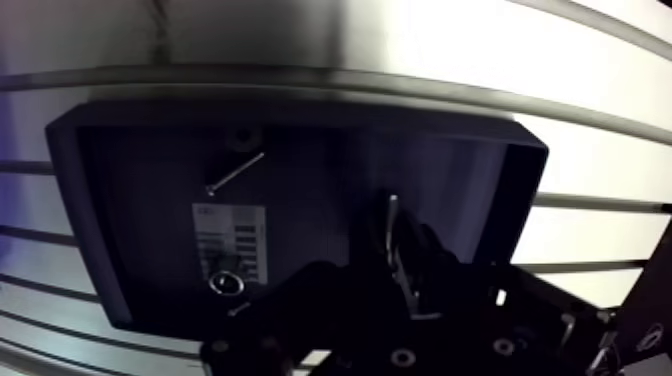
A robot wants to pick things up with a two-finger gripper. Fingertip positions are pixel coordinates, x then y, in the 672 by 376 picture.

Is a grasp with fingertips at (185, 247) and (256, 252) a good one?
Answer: No

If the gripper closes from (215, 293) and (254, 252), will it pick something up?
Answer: Yes

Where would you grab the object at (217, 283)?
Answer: [[189, 259], [267, 282]]

